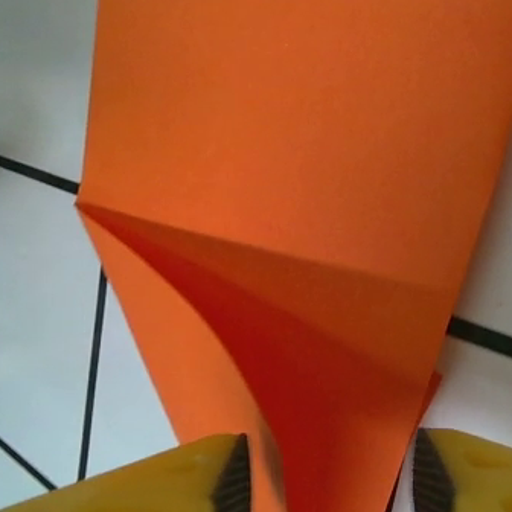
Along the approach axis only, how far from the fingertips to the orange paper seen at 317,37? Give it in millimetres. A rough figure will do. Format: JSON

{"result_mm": 62}

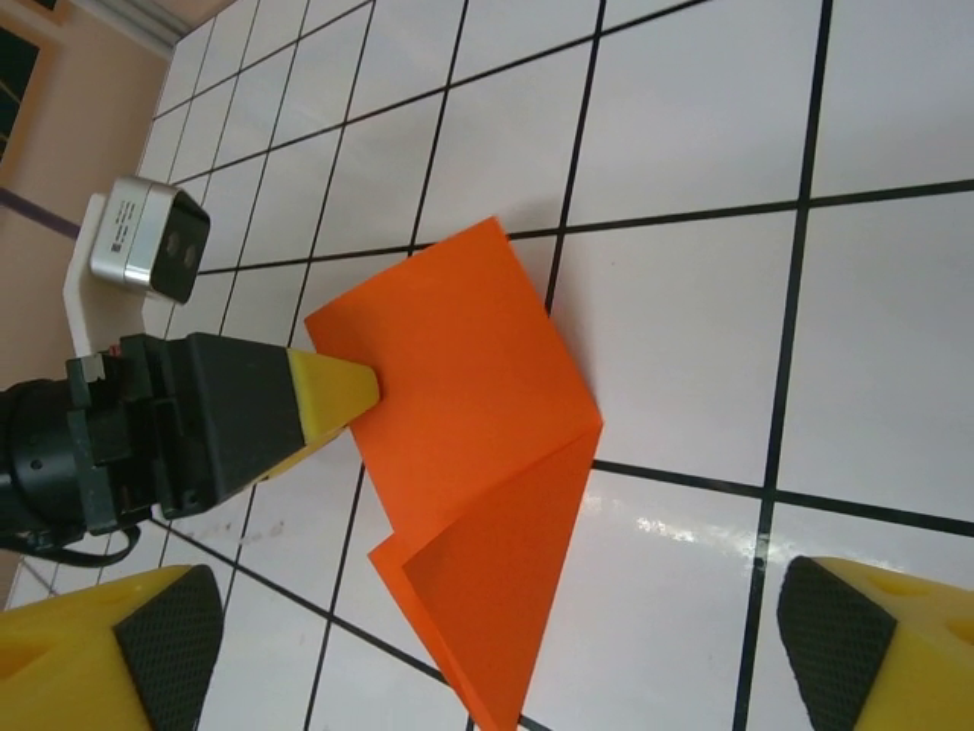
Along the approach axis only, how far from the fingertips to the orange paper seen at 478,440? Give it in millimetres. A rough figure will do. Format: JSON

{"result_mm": 134}

